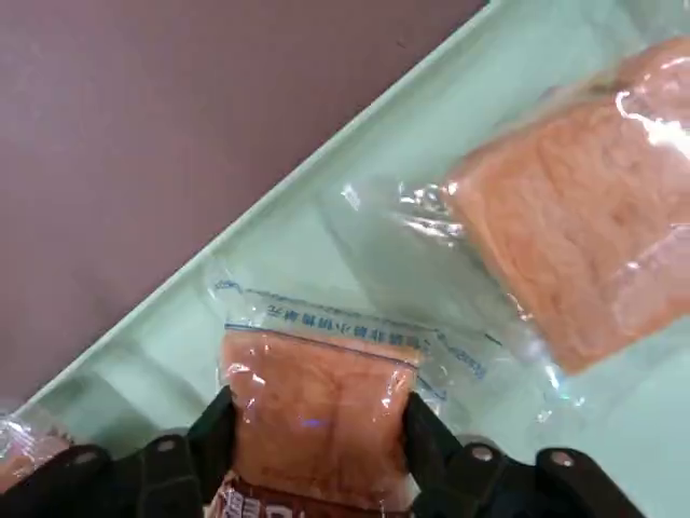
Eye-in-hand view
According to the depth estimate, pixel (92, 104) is 17.5 centimetres from the camera.
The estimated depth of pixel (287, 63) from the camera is 16.1 centimetres.
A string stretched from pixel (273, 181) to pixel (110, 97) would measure 7.8 centimetres.
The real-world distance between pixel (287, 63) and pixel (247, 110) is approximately 2.4 centimetres.
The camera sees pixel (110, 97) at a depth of 17.4 centimetres.
